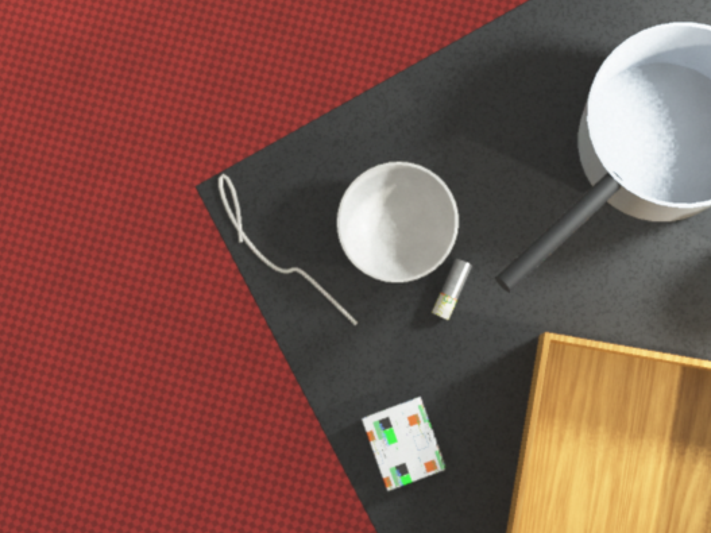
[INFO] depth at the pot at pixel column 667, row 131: 104 cm
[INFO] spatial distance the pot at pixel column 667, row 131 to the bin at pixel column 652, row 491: 42 cm
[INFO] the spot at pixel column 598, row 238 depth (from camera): 104 cm
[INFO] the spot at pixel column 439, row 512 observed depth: 103 cm
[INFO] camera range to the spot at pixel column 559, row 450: 102 cm
